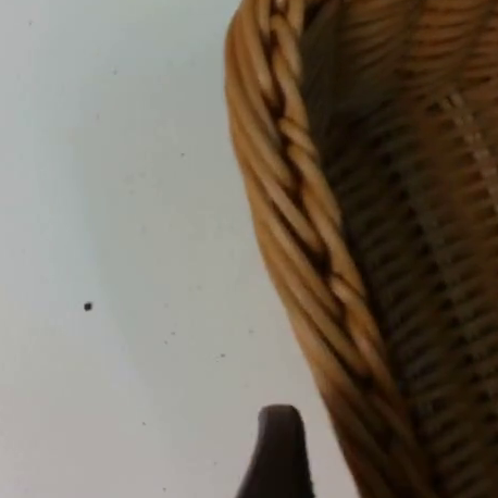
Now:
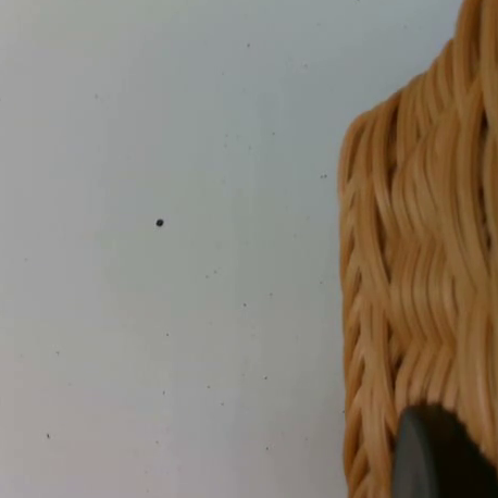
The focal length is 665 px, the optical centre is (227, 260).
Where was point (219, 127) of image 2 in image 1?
[117, 174]
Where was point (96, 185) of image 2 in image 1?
[3, 294]
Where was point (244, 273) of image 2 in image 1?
[206, 323]
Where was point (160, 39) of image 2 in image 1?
[15, 108]
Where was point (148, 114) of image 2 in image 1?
[32, 194]
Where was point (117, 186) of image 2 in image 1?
[27, 285]
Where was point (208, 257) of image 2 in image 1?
[157, 321]
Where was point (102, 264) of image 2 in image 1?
[41, 376]
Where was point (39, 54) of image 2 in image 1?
out of view
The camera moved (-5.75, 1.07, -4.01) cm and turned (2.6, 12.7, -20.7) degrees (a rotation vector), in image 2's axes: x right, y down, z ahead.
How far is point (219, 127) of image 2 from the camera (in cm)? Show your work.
Same point in image 1: (117, 174)
Lens distortion: small
Corrected for the turn = (117, 174) rotated by (-2.6, -12.7, 20.7) degrees = (-3, 138)
Disparity in x = -3 - 219 = -222 px
Pixels from centre = -3 - 227 = -230 px
Depth = (focal length × move right - pixels from centre × move ahead) / disparity = (665 × (-5.75) - (-230) × (-4.01)) / (-222) = (-3823.75 - 922.3) / (-222) = -4746.05 / (-222) = 21.4 cm
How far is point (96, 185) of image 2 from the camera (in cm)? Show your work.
Same point in image 1: (3, 294)
Lens distortion: small
Corrected for the turn = (3, 294) rotated by (-2.6, -12.7, 20.7) degrees = (-177, 210)
Disparity in x = -177 - 96 = -273 px
Pixels from centre = -177 - 227 = -404 px
Depth = (focal length × move right - pixels from centre × move ahead) / disparity = (665 × (-5.75) - (-404) × (-4.01)) / (-273) = (-3823.75 - 1620.04) / (-273) = -5443.79 / (-273) = 19.9 cm
